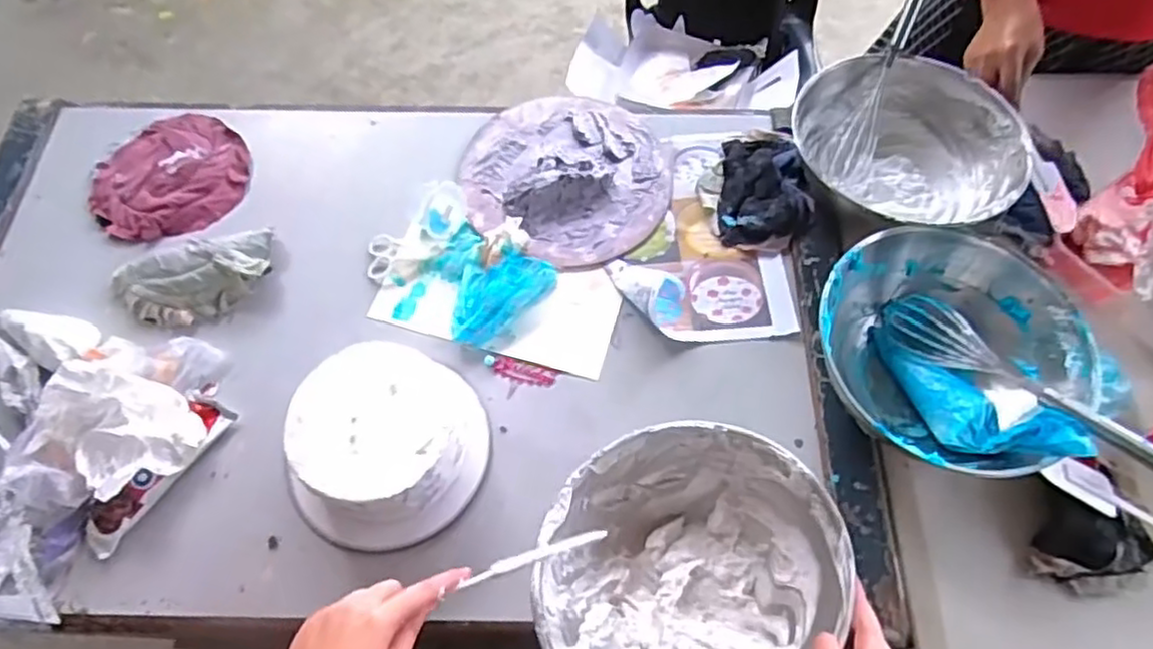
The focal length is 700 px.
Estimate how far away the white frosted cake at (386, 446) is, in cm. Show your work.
Endpoints: (386, 340), (386, 551)
Physical size ≈ 19.2 cm
Size in the image = 551 - 340 = 211 px
Depth = focal length × physical size / size in the image = 700 × 19.2 / 211 = 63.7 cm
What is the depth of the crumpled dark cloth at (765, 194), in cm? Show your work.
Endpoints: (764, 139), (764, 249)
Physical size ≈ 12.6 cm
Size in the image = 249 - 139 = 110 px
Depth = focal length × physical size / size in the image = 700 × 12.6 / 110 = 80.2 cm
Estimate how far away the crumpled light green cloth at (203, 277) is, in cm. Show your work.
Endpoints: (114, 294), (271, 257)
Physical size ≈ 17.0 cm
Size in the image = √((271 - 114)² + (294 - 257)²) = 161 px
Depth = focal length × physical size / size in the image = 700 × 17.0 / 161 = 73.9 cm
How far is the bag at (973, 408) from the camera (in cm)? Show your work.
Endpoints: (870, 342), (1096, 445)
Physical size ≈ 22.8 cm
Size in the image = √((1096 - 870)² + (445 - 342)²) = 248 px
Depth = focal length × physical size / size in the image = 700 × 22.8 / 248 = 64.4 cm
